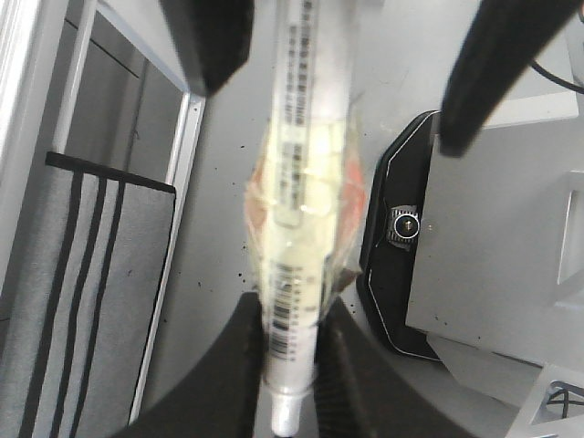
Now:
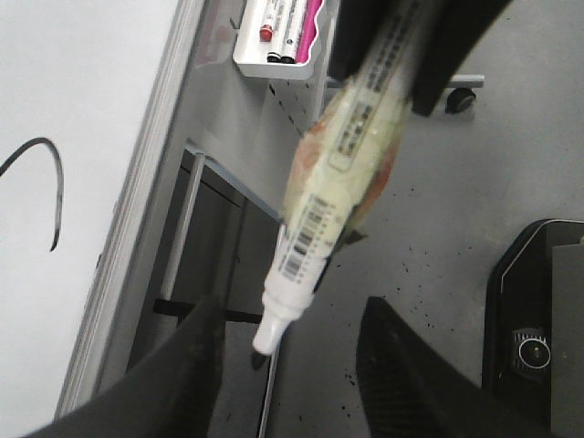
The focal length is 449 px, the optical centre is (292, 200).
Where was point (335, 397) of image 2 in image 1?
[232, 265]
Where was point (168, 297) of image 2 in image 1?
[62, 155]
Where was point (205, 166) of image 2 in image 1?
[100, 16]
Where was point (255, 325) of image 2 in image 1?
[157, 193]
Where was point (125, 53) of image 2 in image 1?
out of view
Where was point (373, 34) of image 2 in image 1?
moved
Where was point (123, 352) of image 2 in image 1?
[16, 204]
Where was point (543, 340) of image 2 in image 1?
[415, 215]
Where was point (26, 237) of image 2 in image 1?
out of view
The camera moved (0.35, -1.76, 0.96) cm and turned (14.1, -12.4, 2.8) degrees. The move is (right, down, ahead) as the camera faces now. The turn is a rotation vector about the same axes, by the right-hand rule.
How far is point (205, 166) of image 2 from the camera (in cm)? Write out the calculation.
Same point in image 1: (100, 16)
Lens distortion: small
With the camera's turn undone = (100, 16) rotated by (-14.1, 12.4, -2.8) degrees = (210, 149)
Disparity in y = 149 - 166 = -17 px
Pixels from centre = 149 - 200 = -51 px
Depth = (focal length * move down - pixels from centre * move ahead) / disparity = (449 * (-1.76) - (-51) * 0.96) / (-17) = (-790.24 - (-48.96)) / (-17) = -741.28 / (-17) = 43.6 cm
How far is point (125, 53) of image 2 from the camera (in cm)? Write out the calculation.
Same point in image 1: out of view, so can't triangulate
Estimated depth ≈ 29.8 cm
